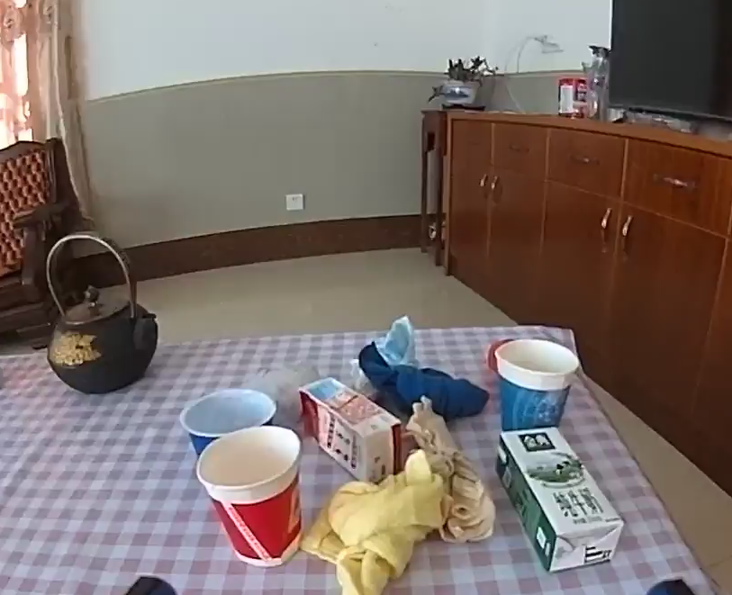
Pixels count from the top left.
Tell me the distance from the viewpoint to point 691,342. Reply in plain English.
I'd say 1.14 m.
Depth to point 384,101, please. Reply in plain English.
That's 2.79 m.
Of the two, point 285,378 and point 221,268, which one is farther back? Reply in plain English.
Point 221,268 is deeper.
